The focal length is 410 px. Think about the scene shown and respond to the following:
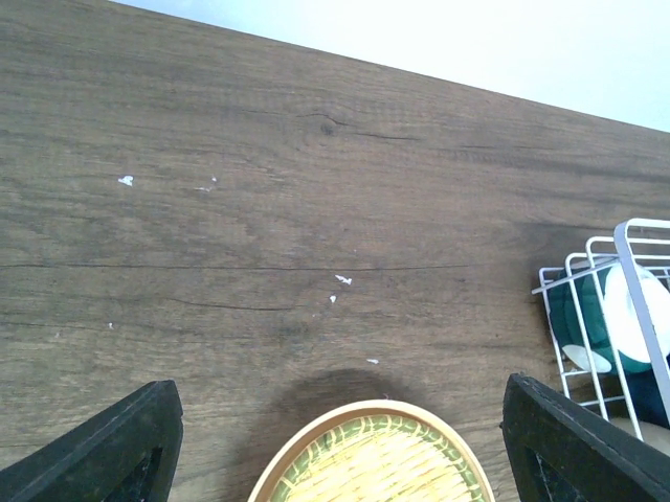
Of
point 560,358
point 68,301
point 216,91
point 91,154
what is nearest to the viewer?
point 68,301

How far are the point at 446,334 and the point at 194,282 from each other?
22.0cm

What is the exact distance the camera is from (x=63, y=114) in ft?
0.99

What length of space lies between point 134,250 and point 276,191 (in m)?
0.12

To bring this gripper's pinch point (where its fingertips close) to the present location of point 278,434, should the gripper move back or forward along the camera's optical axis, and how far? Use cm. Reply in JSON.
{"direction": "forward", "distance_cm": 19.7}

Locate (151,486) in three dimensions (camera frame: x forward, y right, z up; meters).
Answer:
(0.081, -0.037, -0.046)

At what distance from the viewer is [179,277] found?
29.8 cm

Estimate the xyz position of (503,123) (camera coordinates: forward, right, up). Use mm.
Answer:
(483, 194, 155)

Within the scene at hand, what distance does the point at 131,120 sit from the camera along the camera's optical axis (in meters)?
0.32

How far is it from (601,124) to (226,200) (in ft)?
1.72

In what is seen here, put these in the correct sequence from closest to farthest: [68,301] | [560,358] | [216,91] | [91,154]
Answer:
1. [68,301]
2. [91,154]
3. [216,91]
4. [560,358]

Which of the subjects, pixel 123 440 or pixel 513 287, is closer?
pixel 123 440

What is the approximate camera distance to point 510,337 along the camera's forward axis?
15.53 inches

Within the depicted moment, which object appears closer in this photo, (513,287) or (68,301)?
(68,301)

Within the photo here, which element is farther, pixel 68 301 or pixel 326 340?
pixel 326 340

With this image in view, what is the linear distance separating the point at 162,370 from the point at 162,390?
0.21m

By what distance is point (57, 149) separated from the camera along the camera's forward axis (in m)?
0.29

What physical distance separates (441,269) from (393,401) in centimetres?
13.0

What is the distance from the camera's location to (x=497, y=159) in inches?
18.15

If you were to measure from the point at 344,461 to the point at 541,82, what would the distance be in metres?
0.47

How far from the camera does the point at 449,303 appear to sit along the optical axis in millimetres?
379

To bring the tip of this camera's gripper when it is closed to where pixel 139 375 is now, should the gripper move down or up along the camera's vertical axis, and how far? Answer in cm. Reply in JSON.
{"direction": "down", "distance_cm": 4.6}

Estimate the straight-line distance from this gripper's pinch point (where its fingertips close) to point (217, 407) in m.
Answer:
0.22

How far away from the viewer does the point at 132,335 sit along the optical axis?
0.28 metres

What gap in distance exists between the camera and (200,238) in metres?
0.31

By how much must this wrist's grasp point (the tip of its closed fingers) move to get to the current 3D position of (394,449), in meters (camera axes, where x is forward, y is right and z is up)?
(0.203, 0.039, -0.107)

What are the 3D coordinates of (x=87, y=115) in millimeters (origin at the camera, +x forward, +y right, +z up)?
(307, -191, 105)
